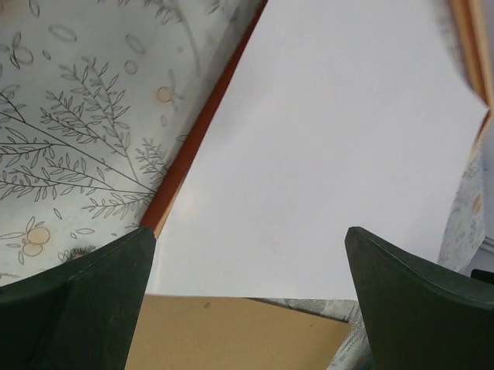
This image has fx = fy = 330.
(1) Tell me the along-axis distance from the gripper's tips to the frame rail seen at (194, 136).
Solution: Approximately 7.3 cm
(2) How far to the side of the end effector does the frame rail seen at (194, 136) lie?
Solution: Left by 3.6 cm
